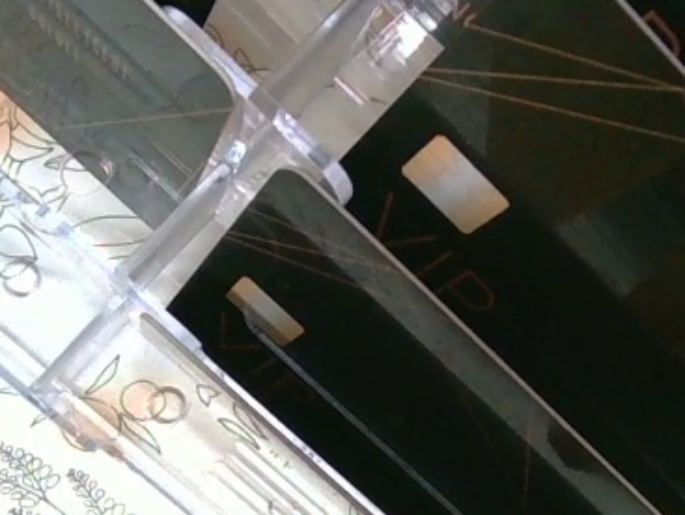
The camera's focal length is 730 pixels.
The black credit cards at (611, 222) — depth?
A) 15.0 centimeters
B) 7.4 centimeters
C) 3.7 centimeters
B
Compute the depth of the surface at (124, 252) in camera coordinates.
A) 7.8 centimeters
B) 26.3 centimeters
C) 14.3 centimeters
C
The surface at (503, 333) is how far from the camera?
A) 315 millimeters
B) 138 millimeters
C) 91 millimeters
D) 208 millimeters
C
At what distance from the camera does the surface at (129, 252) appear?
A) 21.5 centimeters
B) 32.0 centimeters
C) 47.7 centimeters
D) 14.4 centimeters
D
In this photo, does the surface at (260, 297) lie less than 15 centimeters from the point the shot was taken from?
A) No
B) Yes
B
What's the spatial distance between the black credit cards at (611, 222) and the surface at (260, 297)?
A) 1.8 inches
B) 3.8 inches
A
